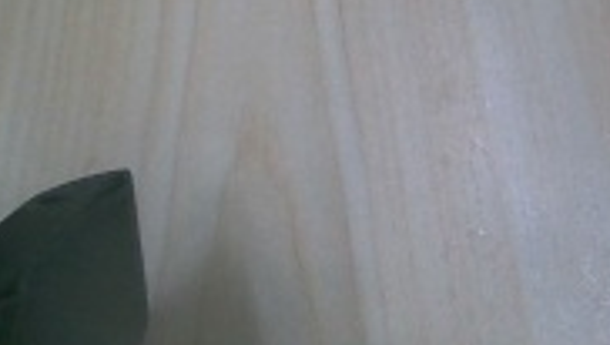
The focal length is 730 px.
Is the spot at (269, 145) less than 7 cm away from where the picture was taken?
no
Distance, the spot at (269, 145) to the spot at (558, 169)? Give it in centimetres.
~4.4 cm
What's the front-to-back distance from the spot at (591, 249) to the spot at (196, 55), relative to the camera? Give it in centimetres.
~2.4 cm
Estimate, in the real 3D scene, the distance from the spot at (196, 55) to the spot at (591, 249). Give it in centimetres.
~7.0 cm
